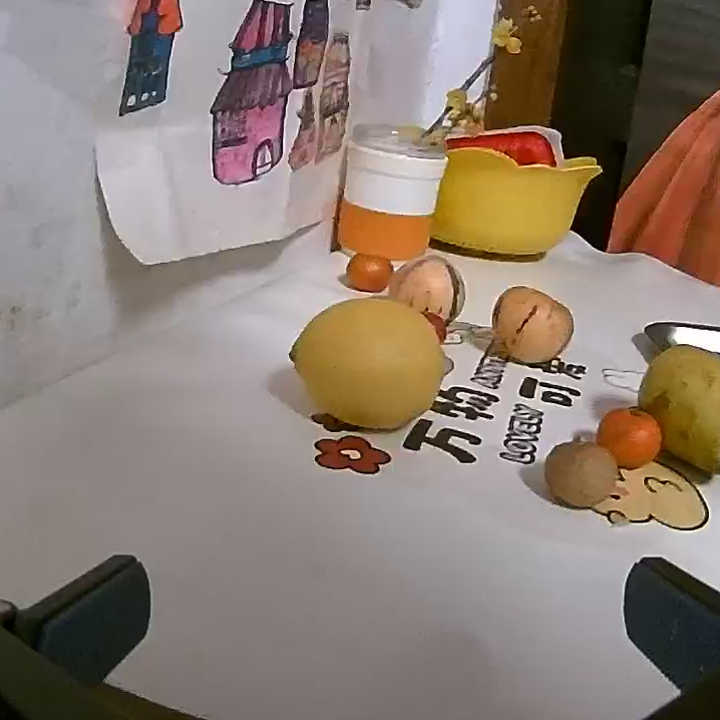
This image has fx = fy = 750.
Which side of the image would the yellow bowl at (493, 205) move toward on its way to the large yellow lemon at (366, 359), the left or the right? Left
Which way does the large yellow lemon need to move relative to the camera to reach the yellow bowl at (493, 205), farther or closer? Farther
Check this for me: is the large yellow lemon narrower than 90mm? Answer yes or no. Yes
